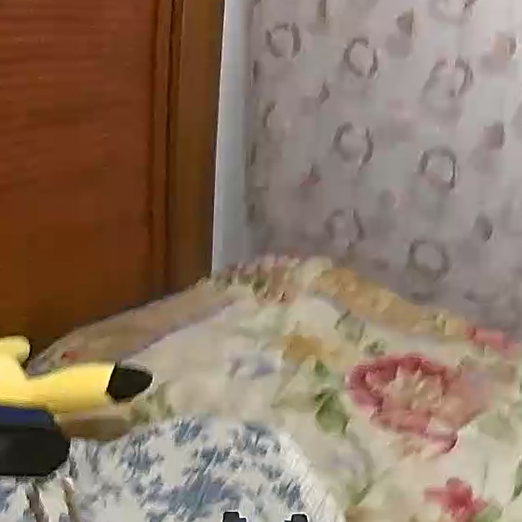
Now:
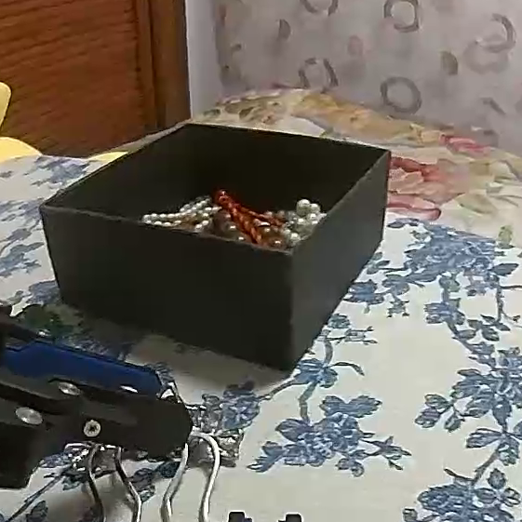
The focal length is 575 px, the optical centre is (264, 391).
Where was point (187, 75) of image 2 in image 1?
[212, 217]
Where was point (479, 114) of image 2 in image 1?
[508, 283]
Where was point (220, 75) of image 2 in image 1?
[246, 216]
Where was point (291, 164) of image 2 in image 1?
out of view
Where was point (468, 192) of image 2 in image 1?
[489, 409]
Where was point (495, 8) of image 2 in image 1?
out of view
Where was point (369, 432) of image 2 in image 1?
out of view
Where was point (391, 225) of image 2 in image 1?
out of view
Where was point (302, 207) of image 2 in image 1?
out of view
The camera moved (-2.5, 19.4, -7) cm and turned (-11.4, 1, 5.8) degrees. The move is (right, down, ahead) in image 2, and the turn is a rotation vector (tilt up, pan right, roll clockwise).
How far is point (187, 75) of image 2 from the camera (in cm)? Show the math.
Same point in image 1: (212, 217)
Lens distortion: too large to triangulate
Estimated depth ≈ 205.7 cm
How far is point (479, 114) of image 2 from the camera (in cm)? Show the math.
Same point in image 1: (508, 283)
Lens distortion: too large to triangulate
Estimated depth ≈ 179.5 cm
